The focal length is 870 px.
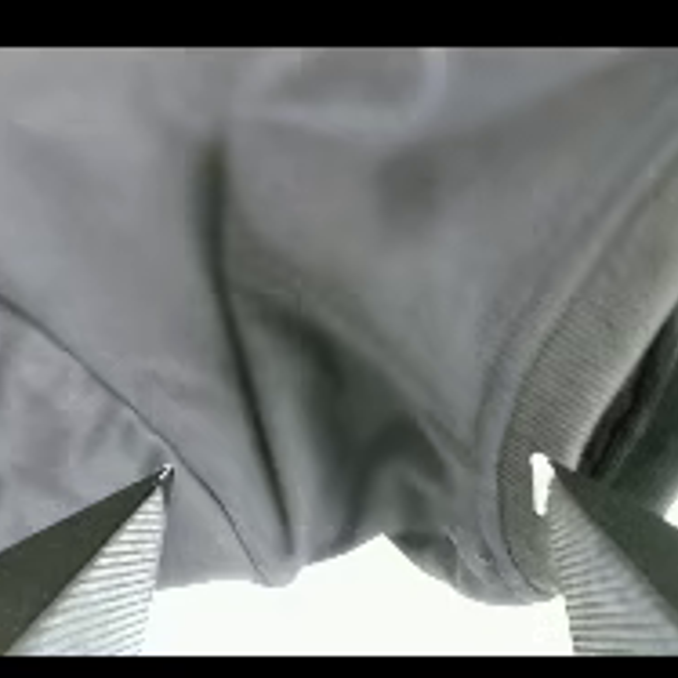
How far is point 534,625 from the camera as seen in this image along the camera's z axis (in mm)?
432

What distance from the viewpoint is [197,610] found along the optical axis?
367mm

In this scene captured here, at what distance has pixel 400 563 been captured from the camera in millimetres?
400

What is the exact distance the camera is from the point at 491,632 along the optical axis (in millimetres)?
424

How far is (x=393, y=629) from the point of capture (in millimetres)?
405
